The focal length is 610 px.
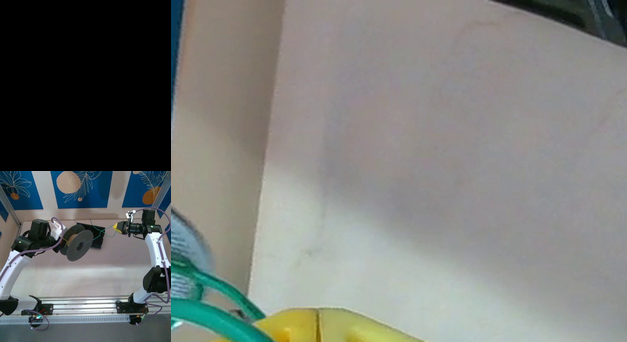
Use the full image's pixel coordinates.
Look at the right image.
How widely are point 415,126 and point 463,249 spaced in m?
0.12

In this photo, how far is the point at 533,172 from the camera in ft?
1.47

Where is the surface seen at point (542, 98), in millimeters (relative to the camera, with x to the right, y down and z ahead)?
(100, -52, 442)

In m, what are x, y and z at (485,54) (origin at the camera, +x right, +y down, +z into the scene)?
(0.068, -0.093, 0.491)

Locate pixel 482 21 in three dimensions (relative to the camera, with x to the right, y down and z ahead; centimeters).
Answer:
(6.7, -12.1, 49.6)

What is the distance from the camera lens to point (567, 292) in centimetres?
42.1

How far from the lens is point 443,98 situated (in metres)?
0.53

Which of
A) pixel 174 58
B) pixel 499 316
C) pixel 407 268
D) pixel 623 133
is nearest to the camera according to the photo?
pixel 623 133

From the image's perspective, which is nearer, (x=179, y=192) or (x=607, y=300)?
(x=607, y=300)

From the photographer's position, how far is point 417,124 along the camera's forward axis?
56.5cm

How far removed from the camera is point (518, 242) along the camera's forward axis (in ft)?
1.50

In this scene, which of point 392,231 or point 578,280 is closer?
point 578,280

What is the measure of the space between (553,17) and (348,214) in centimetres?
33.8

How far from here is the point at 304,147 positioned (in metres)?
0.76

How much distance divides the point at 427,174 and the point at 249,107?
0.45 m

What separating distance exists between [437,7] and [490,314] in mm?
264

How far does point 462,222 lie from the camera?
507mm

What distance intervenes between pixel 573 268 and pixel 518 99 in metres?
0.12

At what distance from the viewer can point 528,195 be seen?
1.478 feet

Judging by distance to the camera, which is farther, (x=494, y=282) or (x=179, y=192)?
(x=179, y=192)

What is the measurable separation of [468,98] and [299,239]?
1.118 ft

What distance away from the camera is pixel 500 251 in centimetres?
47.2

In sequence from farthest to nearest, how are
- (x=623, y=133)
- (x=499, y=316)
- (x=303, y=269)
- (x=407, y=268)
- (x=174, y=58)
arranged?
1. (x=174, y=58)
2. (x=303, y=269)
3. (x=407, y=268)
4. (x=499, y=316)
5. (x=623, y=133)
